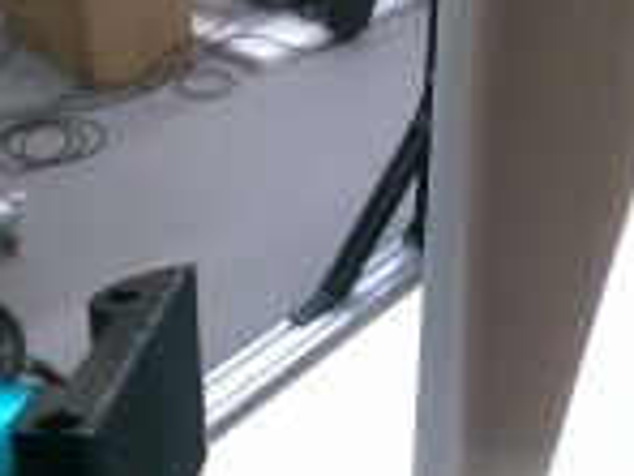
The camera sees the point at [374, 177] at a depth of 1.98 m.
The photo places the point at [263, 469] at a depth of 0.52 m.
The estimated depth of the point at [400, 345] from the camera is 0.61 m.
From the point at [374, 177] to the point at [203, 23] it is 0.82 m.
